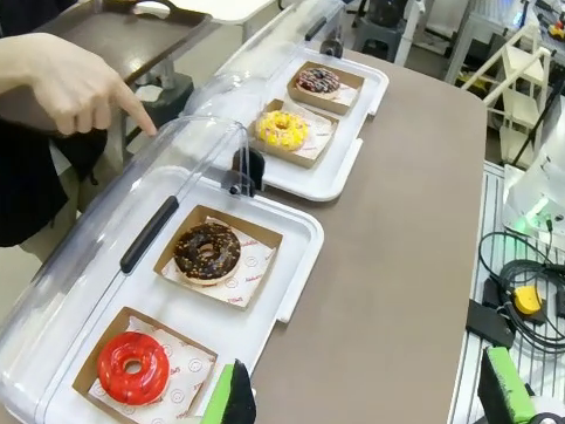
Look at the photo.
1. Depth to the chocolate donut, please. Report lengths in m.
0.574
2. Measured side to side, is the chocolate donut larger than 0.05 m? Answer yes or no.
yes
